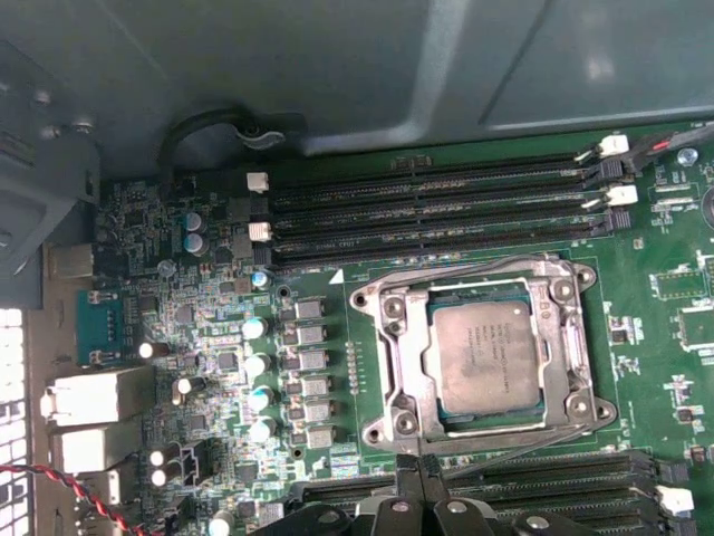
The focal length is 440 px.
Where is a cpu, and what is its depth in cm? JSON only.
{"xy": [485, 360], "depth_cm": 17.5}
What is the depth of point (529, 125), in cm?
18.4
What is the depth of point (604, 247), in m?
0.19
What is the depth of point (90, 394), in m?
0.16
